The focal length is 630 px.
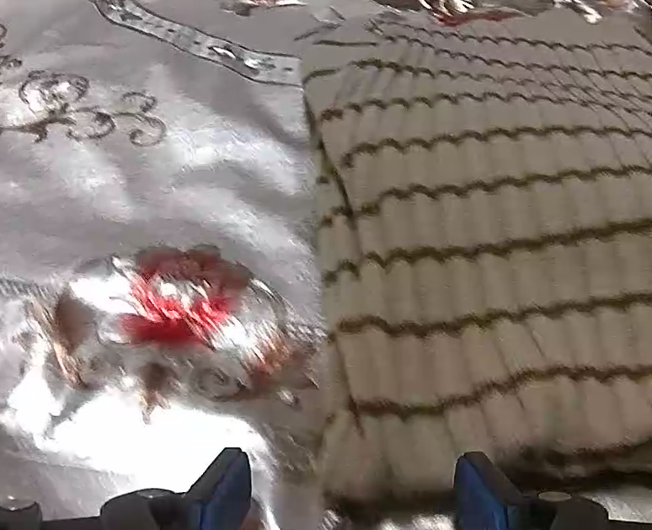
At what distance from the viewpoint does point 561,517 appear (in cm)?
9.1

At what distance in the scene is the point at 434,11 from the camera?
41.0 cm

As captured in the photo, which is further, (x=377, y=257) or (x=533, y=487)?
(x=377, y=257)

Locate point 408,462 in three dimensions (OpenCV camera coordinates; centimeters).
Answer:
(2.2, 5.3, 16.2)

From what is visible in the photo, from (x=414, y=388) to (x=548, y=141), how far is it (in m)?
0.12

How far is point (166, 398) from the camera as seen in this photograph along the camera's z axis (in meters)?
0.19

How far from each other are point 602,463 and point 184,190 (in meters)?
0.20

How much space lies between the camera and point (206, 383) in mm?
199

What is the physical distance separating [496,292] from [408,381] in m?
0.04

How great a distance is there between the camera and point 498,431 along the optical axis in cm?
16.3

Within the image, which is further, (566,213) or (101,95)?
(101,95)

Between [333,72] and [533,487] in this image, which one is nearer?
[533,487]

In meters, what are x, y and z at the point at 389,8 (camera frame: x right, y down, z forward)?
(0.042, -0.175, 0.403)

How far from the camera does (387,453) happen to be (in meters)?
0.16

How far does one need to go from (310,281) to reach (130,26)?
0.23 metres

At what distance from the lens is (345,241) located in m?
0.22

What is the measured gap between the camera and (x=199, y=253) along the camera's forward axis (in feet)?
0.79

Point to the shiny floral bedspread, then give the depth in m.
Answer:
[113, 172], 0.268 m
